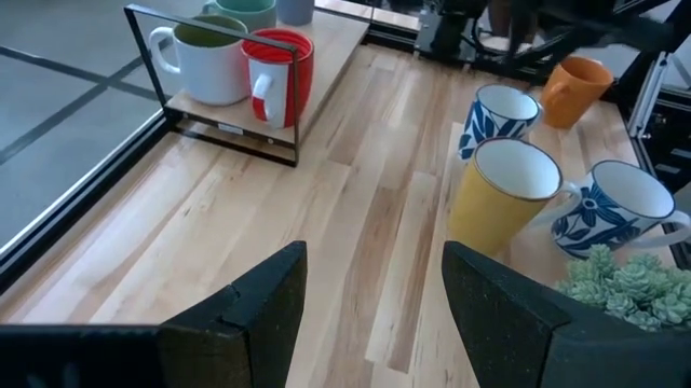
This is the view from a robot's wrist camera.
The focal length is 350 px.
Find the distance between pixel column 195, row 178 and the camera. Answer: 18.4 in.
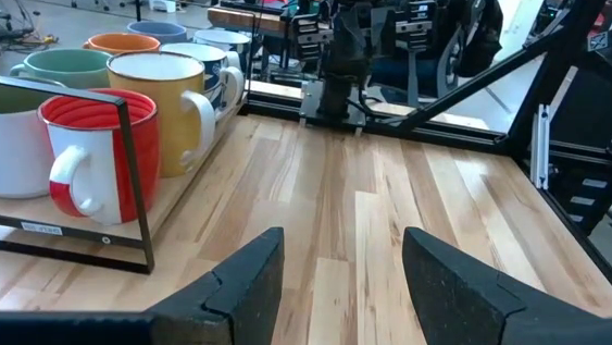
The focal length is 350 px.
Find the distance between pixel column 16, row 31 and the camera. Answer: 134.7 in.
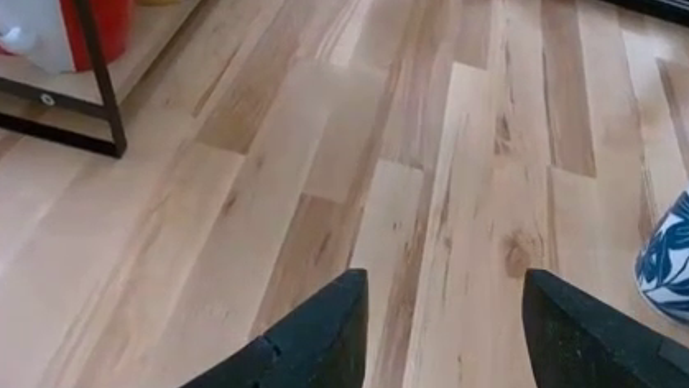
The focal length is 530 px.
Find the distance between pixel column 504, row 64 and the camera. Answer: 19.4 in.
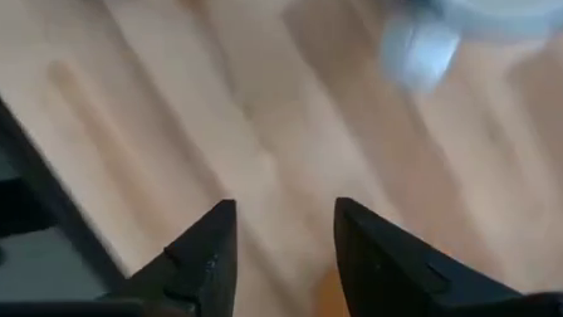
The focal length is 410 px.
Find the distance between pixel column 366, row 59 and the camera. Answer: 10.0 in.
